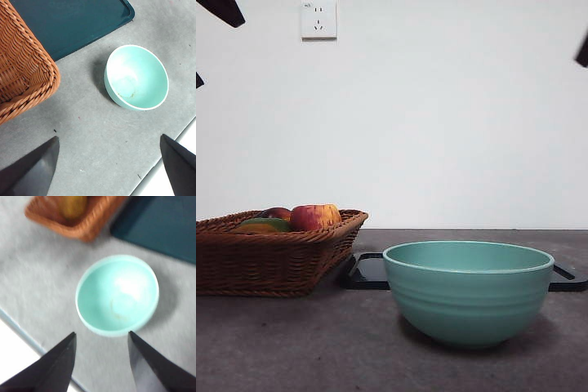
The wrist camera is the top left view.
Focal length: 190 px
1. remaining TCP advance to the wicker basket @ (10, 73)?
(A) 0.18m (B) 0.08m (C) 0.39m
A
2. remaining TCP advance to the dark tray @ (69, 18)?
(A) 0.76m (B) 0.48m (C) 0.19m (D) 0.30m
D
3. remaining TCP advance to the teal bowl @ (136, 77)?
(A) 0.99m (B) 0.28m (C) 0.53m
B
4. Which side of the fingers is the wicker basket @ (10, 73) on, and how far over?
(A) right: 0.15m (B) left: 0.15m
B
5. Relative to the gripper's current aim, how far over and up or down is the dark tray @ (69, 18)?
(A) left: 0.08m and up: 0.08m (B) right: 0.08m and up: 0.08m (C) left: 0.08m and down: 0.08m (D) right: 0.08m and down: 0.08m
A
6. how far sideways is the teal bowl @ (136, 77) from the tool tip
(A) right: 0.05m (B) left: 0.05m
A
